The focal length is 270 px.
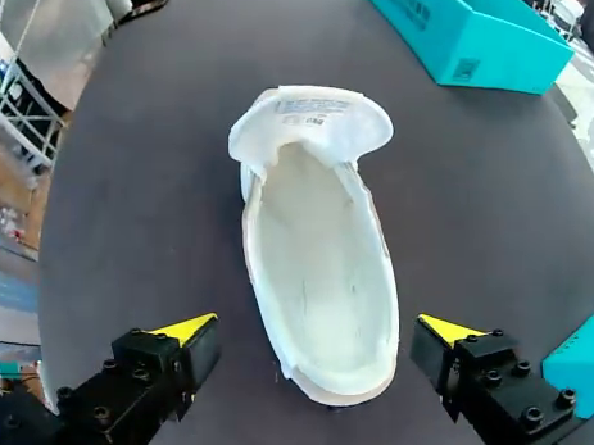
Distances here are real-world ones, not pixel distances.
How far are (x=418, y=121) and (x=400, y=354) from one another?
0.903ft

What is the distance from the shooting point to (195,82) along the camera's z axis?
34.6 centimetres

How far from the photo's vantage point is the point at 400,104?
313 millimetres

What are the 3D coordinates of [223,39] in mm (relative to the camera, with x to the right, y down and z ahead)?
(-137, -324, 388)

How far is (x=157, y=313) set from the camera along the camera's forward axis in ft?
0.78

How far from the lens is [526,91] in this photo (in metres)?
0.33

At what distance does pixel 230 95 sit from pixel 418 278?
1.057 ft

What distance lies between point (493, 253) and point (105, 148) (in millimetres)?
528

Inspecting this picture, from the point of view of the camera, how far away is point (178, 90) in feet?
1.13

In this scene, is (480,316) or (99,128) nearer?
(480,316)

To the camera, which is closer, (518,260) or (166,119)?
(518,260)

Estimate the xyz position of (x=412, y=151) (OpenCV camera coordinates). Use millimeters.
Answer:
(134, -83, 287)

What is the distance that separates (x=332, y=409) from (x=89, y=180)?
414 millimetres

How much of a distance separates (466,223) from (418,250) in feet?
0.23

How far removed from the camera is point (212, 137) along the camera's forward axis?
306 millimetres

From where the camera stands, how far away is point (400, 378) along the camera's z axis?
0.680 feet

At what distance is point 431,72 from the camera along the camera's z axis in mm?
329

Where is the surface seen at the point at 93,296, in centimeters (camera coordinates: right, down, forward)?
(-24.4, 8.7, 24.4)

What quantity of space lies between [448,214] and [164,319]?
0.32m

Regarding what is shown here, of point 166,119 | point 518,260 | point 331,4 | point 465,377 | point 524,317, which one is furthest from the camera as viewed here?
point 331,4

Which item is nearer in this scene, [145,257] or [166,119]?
[145,257]

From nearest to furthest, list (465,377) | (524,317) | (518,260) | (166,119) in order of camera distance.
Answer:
(465,377)
(524,317)
(518,260)
(166,119)

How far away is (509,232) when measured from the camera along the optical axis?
247mm
